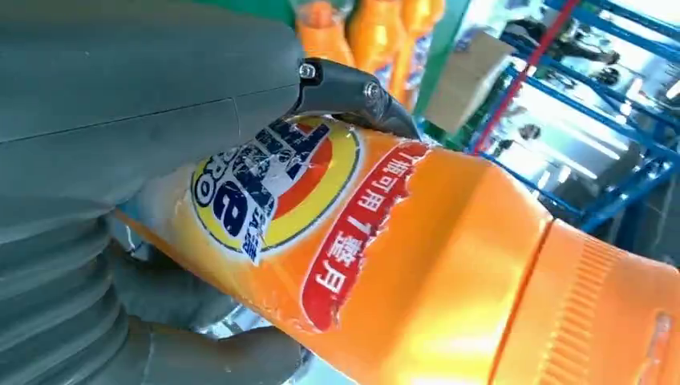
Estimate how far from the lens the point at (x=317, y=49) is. 354 millimetres
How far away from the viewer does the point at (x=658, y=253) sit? 3785 millimetres
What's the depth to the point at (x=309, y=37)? 346 millimetres
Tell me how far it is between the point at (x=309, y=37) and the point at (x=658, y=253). 4992 millimetres
